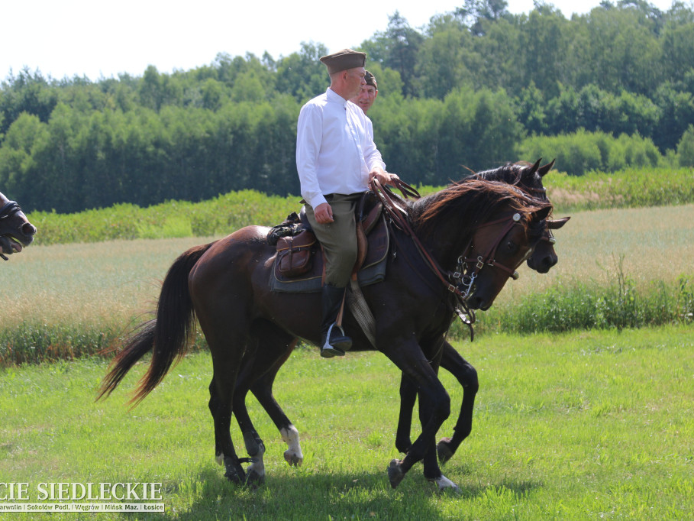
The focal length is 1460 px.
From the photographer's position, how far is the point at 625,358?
1926 centimetres

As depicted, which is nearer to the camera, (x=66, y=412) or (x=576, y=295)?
(x=66, y=412)

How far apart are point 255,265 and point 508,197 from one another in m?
2.56

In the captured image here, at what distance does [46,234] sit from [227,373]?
5990 cm

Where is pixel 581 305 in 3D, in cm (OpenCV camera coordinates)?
(380, 72, 2359)

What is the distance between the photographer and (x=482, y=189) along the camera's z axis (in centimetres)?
1080

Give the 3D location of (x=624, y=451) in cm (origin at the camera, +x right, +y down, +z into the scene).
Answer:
(236, 162, 1236)

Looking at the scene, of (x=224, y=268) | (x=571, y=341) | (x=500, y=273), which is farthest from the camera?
(x=571, y=341)

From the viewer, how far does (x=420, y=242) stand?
1103 centimetres

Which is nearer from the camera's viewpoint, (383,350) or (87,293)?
(383,350)

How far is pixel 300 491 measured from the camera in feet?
37.2

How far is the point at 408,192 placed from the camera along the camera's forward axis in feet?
41.6

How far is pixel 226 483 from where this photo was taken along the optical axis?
11986mm

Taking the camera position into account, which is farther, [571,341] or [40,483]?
[571,341]

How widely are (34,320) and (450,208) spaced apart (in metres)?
13.2

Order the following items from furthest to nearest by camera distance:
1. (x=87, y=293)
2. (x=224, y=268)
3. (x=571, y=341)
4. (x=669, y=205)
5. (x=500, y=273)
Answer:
(x=669, y=205)
(x=87, y=293)
(x=571, y=341)
(x=224, y=268)
(x=500, y=273)

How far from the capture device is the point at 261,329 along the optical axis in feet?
42.6

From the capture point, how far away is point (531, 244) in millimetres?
10631

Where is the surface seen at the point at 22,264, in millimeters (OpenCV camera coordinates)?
(-9426, 122, 42294)

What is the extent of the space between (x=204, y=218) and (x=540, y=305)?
50.7m

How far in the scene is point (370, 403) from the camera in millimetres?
16687

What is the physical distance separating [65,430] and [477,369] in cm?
597

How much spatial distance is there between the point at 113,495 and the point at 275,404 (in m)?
2.32
